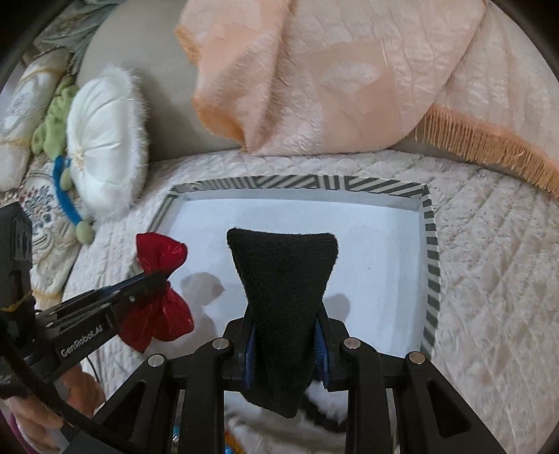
<question>Under 60 cm from the camera, the spot at pixel (188, 219)?</question>
<answer>Yes.</answer>
<question>please estimate depth for the spot at pixel (403, 157)</question>
<answer>It's about 22.8 cm away.</answer>
<question>Would the spot at pixel (377, 331) be more than 40 cm from the camera in this shot?</question>
<answer>No.</answer>
<question>Of the spot at pixel (365, 179) and the spot at pixel (106, 232), which lies nearer to the camera?</question>
<answer>The spot at pixel (365, 179) is nearer.</answer>
<question>Distance from camera to the spot at pixel (380, 193): does it exceed 40 cm?</question>
<answer>No.</answer>
